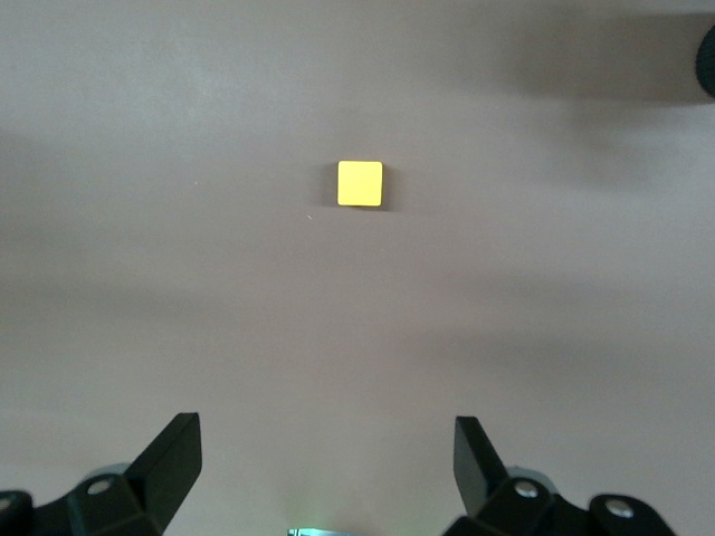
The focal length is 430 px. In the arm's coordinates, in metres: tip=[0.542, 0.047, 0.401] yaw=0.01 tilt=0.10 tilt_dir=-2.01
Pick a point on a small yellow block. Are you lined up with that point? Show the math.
Small yellow block: at (359, 178)
Spot straight below the gripper: (362, 251)
Offset right in the image ≈ -0.002 m
Offset up in the image ≈ 0.092 m
Image right, in the arm's axes = (cos(yaw), sin(yaw)) = (cos(0.01), sin(0.01)) = (1.000, 0.010)
Image up, in the arm's axes = (-sin(yaw), cos(yaw)) = (-0.010, 1.000)
Move = offset right × image right + offset up × image up = -0.002 × (1.000, 0.010) + 0.092 × (-0.010, 1.000) = (-0.003, 0.092) m
New position = tip + move = (0.542, 0.047) + (-0.003, 0.092) = (0.539, 0.139) m
Distance to move = √((-0.003)² + 0.092²) = 0.092 m
Lined up (within 0.02 m)? 0.092 ≥ 0.02, so no
